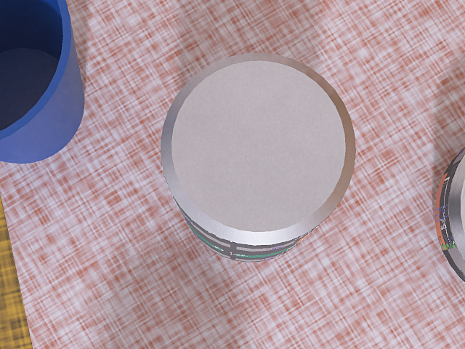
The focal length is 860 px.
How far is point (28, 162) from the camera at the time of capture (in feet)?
1.325

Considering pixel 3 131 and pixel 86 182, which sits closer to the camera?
pixel 3 131

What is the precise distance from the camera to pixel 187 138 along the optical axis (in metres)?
0.287

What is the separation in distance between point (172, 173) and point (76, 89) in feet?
0.302

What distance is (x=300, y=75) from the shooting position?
0.952ft

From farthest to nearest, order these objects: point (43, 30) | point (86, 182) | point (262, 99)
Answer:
point (86, 182) → point (43, 30) → point (262, 99)

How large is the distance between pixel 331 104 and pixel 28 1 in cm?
14.6

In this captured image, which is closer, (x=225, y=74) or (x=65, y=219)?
(x=225, y=74)

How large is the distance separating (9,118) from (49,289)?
8.3cm

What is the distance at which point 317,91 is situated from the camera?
11.39 inches

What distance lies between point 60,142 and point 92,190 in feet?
0.098

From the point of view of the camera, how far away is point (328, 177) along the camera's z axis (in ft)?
0.935

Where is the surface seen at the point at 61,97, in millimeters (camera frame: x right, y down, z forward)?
(-65, -29, 325)

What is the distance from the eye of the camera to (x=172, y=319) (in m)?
0.398

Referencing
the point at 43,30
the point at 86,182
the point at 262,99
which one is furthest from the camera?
the point at 86,182

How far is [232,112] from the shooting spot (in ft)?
0.946

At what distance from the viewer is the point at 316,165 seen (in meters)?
0.286

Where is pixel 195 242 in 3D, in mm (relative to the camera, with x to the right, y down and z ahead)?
(-18, 32, 404)

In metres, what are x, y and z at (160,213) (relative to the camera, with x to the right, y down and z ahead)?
(-0.034, 0.018, 0.406)

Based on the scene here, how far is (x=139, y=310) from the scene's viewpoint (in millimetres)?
399

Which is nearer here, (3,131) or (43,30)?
(3,131)

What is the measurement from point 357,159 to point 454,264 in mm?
66

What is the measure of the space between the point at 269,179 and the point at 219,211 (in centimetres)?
2.0
